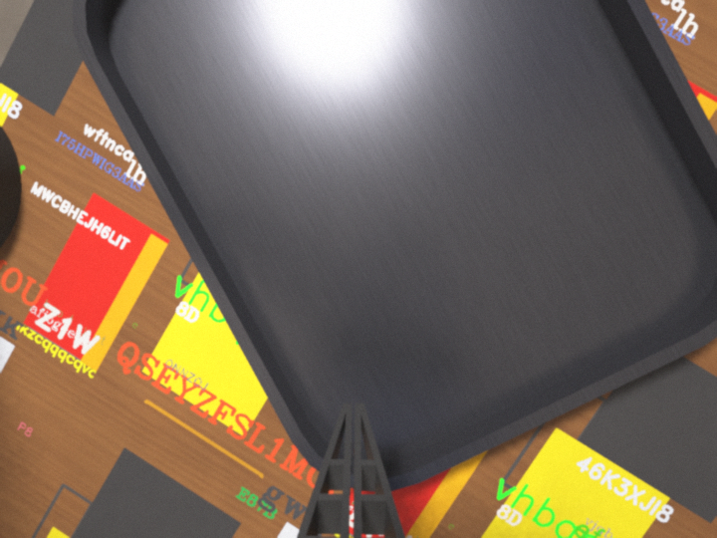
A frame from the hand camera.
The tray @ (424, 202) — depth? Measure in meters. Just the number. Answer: 0.20
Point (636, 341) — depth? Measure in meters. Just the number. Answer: 0.20
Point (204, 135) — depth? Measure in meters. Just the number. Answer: 0.21
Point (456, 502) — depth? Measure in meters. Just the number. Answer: 0.21
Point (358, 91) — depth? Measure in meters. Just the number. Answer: 0.20
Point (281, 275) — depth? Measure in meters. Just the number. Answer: 0.21
